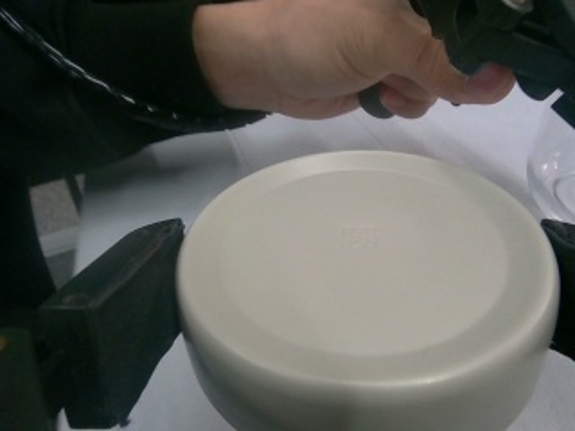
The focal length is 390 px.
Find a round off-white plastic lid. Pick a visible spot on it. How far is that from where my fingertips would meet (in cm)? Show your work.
Where the fingertips would meet: at (353, 245), depth ≈ 11.2 cm
Round off-white plastic lid: at (369, 291), depth ≈ 7.2 cm
Forward = object depth - fingertip depth = 7.2 - 11.2 = -4.0 cm
Right of the fingertips ≈ 0.0 cm
Down from the fingertips ≈ 0.6 cm
Straight-line distance = √(forward² + right² + down²) = √((-4.0)² + 0.0² + 0.6²) = 4.0 cm
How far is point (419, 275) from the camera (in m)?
0.074
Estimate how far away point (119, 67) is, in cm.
19.2
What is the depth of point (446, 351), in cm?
6.2
